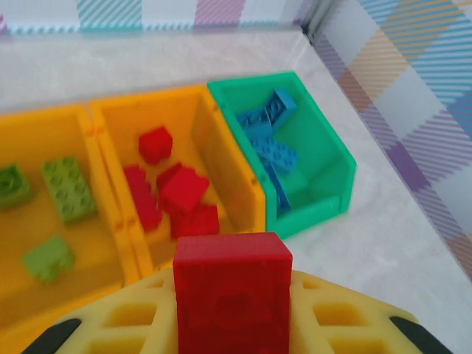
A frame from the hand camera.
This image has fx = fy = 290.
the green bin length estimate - 18.3 centimetres
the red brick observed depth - 6.7 centimetres
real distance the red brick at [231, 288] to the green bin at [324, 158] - 30.1 centimetres
